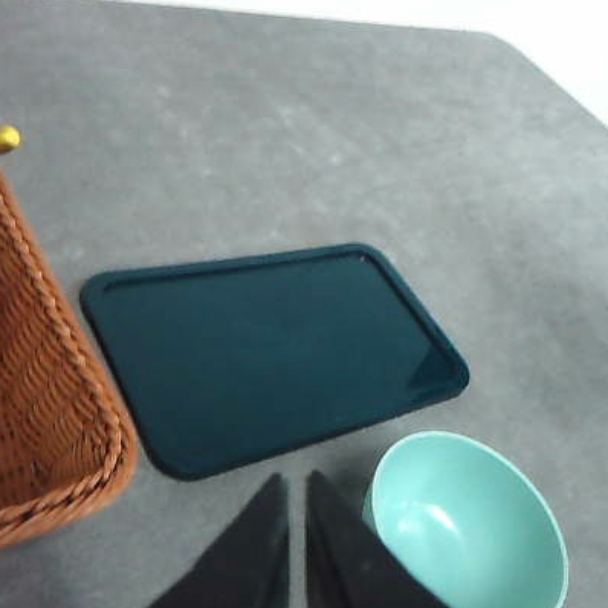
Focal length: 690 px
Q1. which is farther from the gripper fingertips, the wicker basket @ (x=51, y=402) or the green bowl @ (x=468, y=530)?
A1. green bowl

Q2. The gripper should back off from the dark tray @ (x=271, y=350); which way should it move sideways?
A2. right

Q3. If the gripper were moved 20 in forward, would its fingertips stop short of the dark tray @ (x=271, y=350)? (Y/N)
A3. N.

